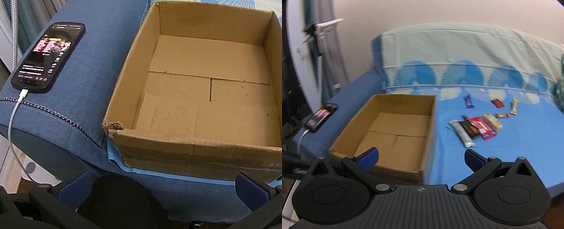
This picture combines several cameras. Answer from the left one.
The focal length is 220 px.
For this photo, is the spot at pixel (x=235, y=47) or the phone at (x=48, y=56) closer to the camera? The phone at (x=48, y=56) is in front.
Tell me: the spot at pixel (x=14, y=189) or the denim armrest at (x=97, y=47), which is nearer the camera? The closer one is the denim armrest at (x=97, y=47).
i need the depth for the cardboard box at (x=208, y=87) About 416 mm from the camera.
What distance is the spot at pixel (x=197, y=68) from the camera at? Depth: 447 mm.
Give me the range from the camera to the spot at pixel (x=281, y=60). 343 mm.
